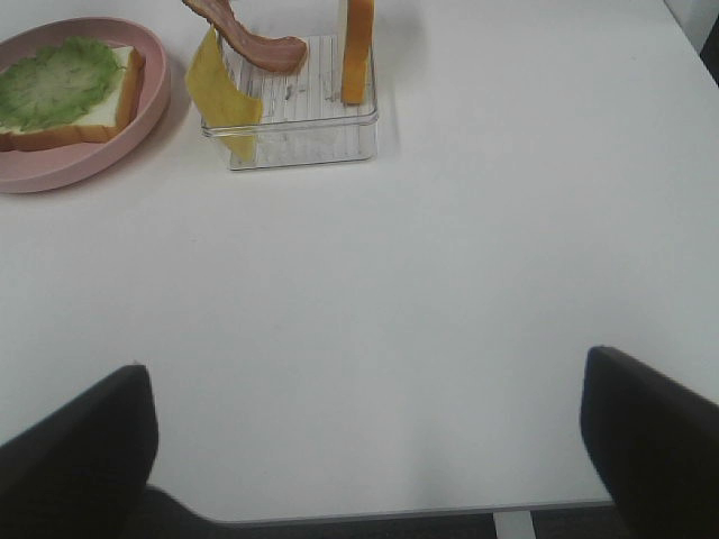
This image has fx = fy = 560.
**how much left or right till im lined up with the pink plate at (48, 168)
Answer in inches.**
Best guess: 9.6 in left.

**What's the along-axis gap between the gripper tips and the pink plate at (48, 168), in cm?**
About 35.8 cm, forward only.

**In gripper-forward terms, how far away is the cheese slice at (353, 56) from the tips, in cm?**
Estimated 37.0 cm.

